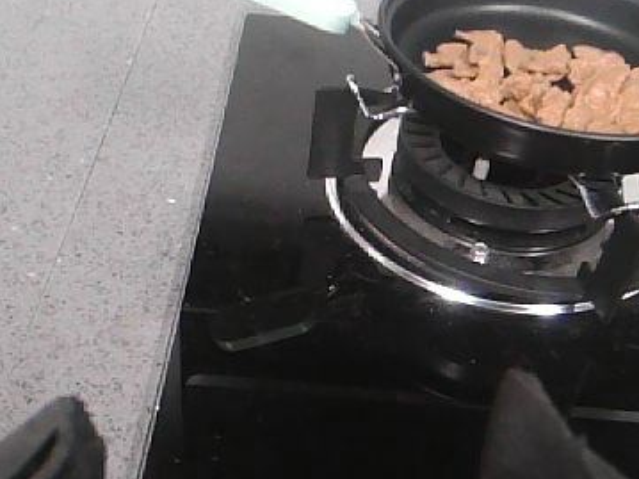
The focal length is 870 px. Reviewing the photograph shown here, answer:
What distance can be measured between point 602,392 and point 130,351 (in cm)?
19.4

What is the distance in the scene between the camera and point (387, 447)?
1.077 feet

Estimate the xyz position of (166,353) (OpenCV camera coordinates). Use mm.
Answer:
(-63, 47, 356)

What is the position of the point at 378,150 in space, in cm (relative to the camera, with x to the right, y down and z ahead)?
(2.9, -4.5, 44.0)

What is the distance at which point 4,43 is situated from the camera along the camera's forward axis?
532mm

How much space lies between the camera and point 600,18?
45.7 centimetres

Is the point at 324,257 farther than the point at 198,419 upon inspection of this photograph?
Yes

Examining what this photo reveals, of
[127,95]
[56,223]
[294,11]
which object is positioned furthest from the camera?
[127,95]

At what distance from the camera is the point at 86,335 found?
36.3 centimetres

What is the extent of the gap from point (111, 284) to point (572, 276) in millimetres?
204

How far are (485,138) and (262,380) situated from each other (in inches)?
5.22

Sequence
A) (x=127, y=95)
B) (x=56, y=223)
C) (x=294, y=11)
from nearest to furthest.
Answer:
(x=294, y=11), (x=56, y=223), (x=127, y=95)

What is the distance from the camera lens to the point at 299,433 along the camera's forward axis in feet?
1.083

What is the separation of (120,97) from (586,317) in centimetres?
28.2

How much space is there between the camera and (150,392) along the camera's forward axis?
343 millimetres

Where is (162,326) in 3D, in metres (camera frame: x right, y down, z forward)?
(-0.067, 0.037, 0.370)

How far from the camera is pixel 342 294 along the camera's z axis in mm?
387

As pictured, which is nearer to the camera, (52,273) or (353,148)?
(52,273)

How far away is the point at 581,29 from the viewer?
458mm

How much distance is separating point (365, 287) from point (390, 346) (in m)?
0.036

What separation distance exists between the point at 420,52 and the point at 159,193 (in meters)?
0.145

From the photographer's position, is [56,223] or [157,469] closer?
[157,469]

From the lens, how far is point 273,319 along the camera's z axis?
1.225ft
